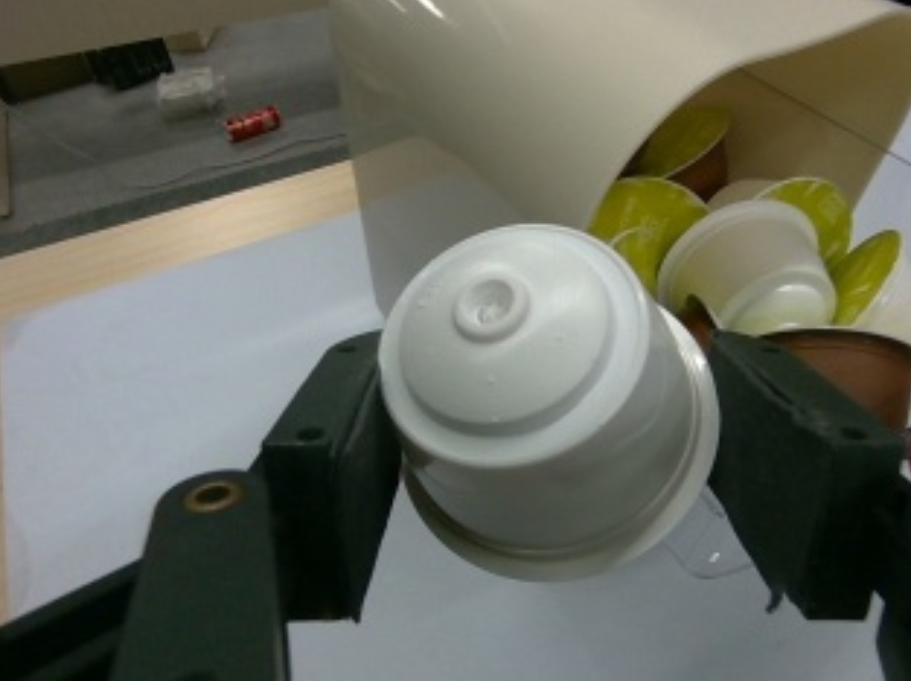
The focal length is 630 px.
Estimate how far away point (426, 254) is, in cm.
23.7
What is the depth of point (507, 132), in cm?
15.9
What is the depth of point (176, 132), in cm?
169.6
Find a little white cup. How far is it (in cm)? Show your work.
Pixel: (743, 266)
Edge pixels: (662, 267), (825, 267)
Apparent span = 825 - 662 = 163 px
Real span: about 4.5 cm
Depth = focal length * real span / apparent span = 630 * 4.5 / 163 = 17.4 cm
